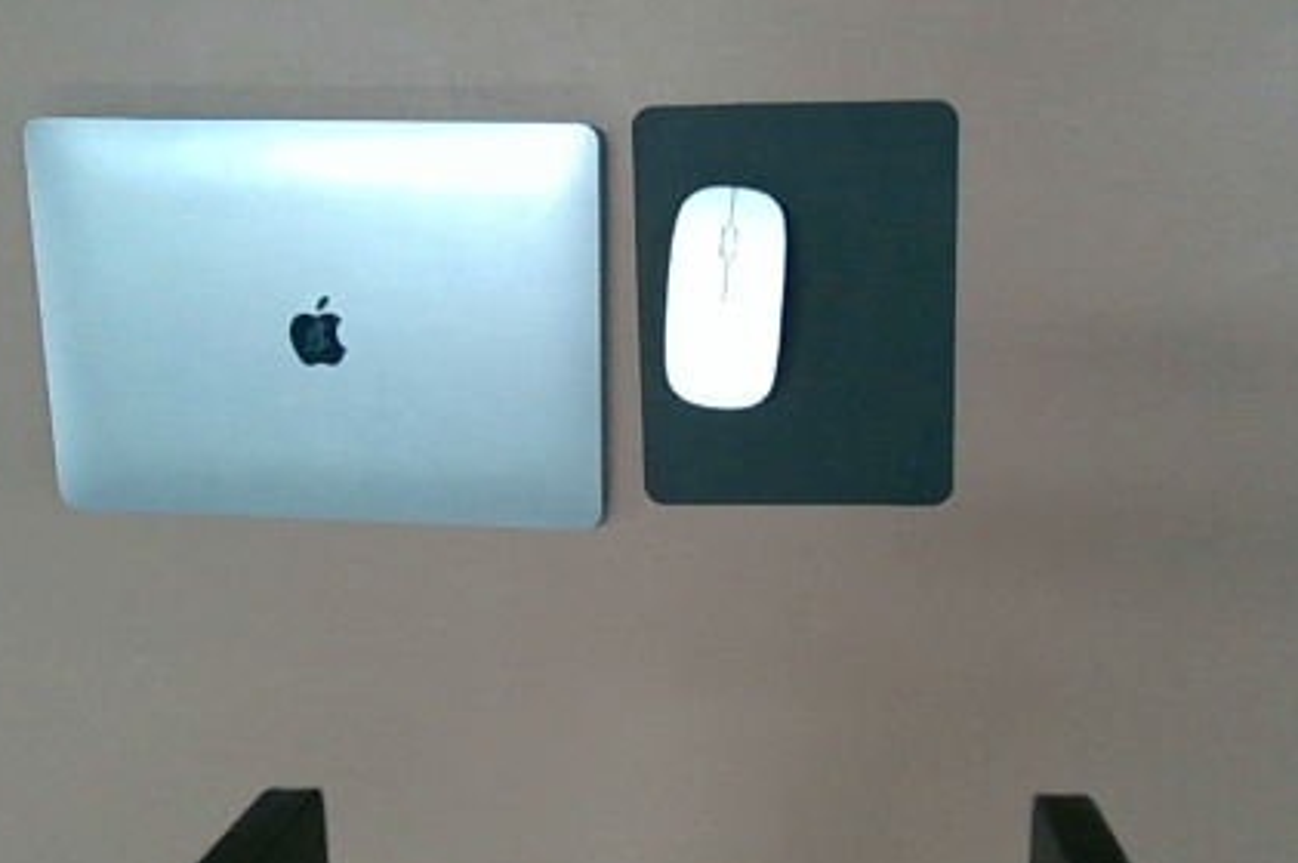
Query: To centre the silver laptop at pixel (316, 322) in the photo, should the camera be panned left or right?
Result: left
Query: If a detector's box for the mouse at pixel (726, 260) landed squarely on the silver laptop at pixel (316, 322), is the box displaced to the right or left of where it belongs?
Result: left
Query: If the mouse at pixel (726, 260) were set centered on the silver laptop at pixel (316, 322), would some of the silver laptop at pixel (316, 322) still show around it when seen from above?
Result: yes
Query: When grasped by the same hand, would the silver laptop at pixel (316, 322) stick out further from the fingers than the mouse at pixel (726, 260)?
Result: yes
